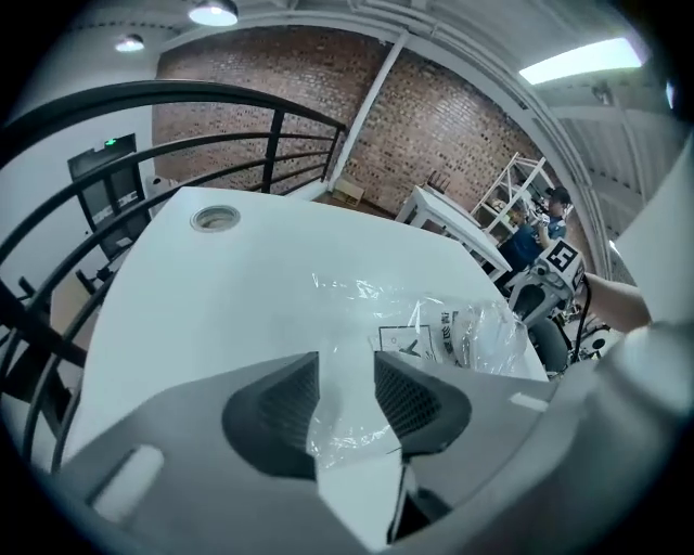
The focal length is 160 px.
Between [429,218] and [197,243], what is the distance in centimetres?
101.7

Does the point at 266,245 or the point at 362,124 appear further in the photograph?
the point at 362,124

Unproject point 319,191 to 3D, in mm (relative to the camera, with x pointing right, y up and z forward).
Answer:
(-366, 1132, 2077)

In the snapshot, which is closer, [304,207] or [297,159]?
[304,207]

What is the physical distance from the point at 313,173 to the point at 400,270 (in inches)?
103.60

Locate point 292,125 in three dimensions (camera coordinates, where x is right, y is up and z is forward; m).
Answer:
(-0.805, 2.230, 1.879)

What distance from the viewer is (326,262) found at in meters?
0.207

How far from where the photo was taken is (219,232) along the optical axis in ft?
0.554

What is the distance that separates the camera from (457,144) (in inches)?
64.56

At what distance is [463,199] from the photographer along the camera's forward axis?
82.49 inches

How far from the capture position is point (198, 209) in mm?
177

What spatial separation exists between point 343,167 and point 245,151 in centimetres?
180.1

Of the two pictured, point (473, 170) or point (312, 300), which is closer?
point (312, 300)

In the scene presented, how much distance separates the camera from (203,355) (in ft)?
0.299

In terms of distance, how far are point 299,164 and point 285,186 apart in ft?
1.522

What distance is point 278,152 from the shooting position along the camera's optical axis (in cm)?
216.9

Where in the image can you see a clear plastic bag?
(477, 325)

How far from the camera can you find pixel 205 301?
116 mm
